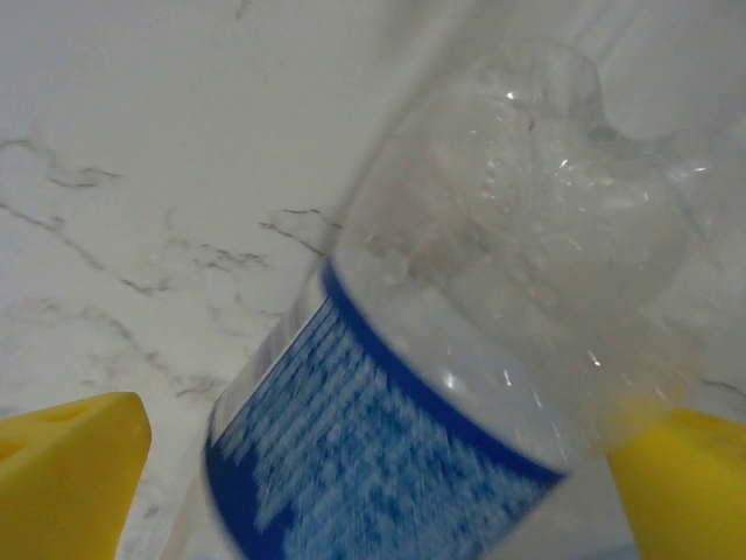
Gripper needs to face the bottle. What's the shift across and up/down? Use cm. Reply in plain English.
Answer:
Move 3.6 centimetres right and 1.7 centimetres up to align with the bottle.
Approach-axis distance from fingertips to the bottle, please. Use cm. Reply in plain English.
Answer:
2.6 centimetres along the approach axis.
